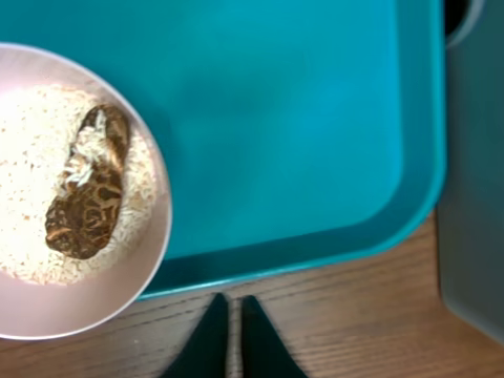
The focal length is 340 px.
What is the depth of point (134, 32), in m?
0.165
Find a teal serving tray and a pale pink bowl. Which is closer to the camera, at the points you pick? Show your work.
Teal serving tray: at (285, 90), depth ≈ 17.7 cm
Pale pink bowl: at (5, 308), depth ≈ 15.3 cm
Depths: 15.3 < 17.7
Closer to the camera: pale pink bowl
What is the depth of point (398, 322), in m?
0.213
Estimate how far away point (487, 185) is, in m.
0.160
